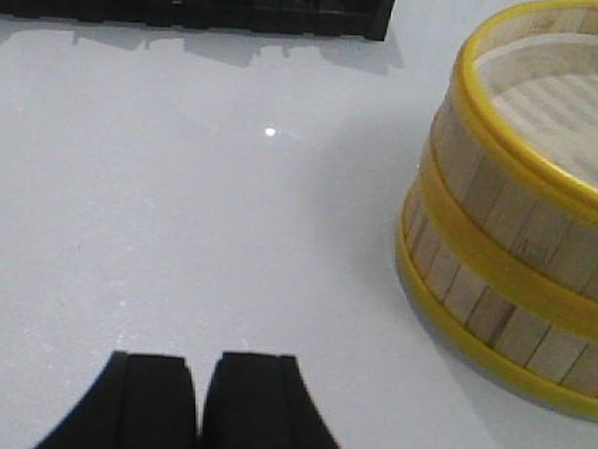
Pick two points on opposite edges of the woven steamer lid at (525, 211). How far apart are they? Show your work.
Physical size ≈ 20.6 cm
Edges: (525, 4), (525, 391)
Size in the image = 391 − 4 = 387 px
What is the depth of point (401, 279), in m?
0.433
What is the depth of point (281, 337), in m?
0.398
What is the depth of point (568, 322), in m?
0.337
